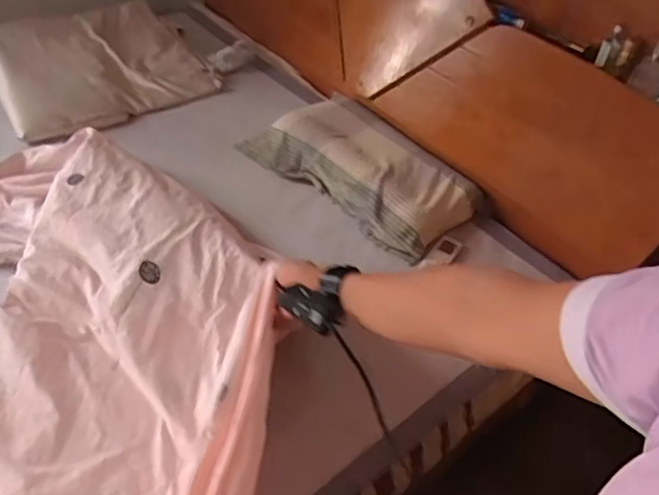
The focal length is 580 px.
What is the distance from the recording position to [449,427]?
1.11m

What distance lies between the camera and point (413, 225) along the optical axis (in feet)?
4.47

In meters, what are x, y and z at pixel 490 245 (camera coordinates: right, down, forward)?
(0.386, -0.005, 1.379)

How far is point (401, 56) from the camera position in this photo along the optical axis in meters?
1.63

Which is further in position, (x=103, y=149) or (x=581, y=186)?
(x=103, y=149)

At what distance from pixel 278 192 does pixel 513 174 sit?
62.1cm

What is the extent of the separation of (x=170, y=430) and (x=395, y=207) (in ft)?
2.26

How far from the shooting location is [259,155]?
170.0cm

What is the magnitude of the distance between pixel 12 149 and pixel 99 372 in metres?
0.88

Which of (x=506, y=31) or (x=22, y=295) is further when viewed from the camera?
(x=506, y=31)

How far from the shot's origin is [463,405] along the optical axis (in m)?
1.09

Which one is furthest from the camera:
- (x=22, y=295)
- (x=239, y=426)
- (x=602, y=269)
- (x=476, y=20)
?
(x=476, y=20)

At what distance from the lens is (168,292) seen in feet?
3.91

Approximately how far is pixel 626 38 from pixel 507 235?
51.7cm

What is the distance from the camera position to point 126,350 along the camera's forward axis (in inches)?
43.56

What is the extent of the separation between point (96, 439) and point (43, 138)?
41.72 inches

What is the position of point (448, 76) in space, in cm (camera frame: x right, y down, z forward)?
(32.0, -45.8, 154.9)

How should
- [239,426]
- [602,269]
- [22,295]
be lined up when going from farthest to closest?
[602,269] > [22,295] > [239,426]

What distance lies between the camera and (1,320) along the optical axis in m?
1.14

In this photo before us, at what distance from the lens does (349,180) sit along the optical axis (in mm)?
1497

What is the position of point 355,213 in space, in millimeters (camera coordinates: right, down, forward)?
(64, -84, 1444)

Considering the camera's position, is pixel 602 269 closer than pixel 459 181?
Yes

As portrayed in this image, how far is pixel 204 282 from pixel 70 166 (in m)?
0.56
